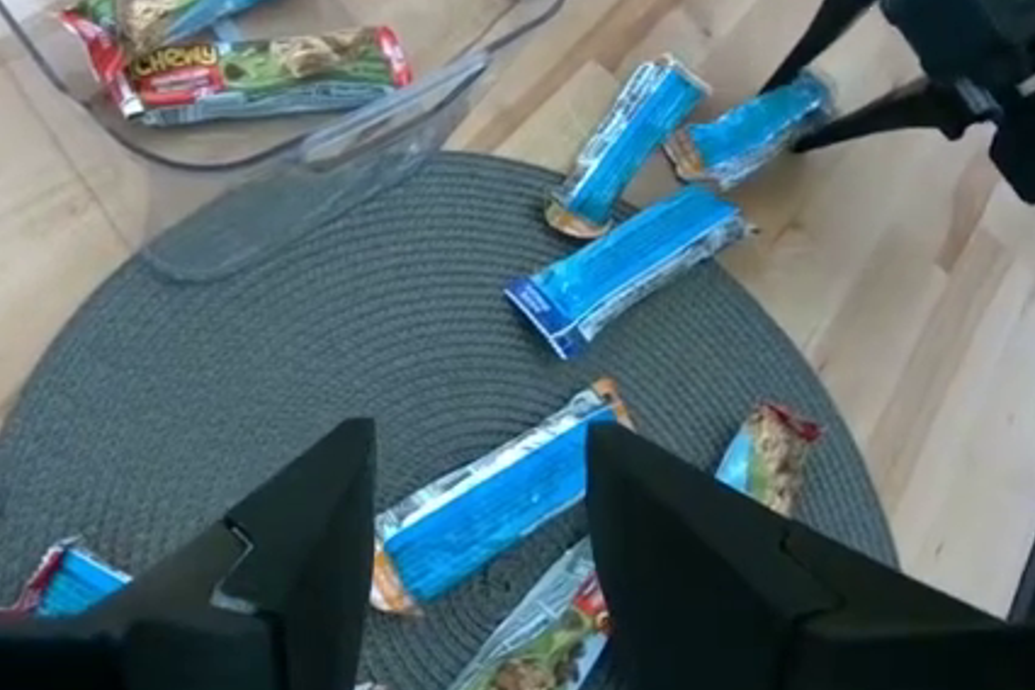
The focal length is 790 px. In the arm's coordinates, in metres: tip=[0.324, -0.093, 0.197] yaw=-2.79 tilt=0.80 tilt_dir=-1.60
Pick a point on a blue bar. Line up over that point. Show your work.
Blue bar: pixel (489, 508)
Spot straight below the gripper: (247, 559)
Error right in the picture ≈ 0.084 m
Error up in the picture ≈ 0.019 m
Picture right, in the arm's axes = (cos(yaw), sin(yaw)) = (cos(-2.79), sin(-2.79)) = (-0.939, -0.344)
Picture up, in the arm's axes = (-sin(yaw), cos(yaw)) = (0.344, -0.939)
Move = error right × picture right + error up × picture up = 0.084 × (-0.939, -0.344) + 0.019 × (0.344, -0.939) = (-0.072, -0.047) m
New position = tip + move = (0.324, -0.093) + (-0.072, -0.047) = (0.252, -0.140) m
Distance to move = √((-0.072)² + (-0.047)²) = 0.086 m
Lined up already (within 0.02 m)? 0.086 ≥ 0.02, so no
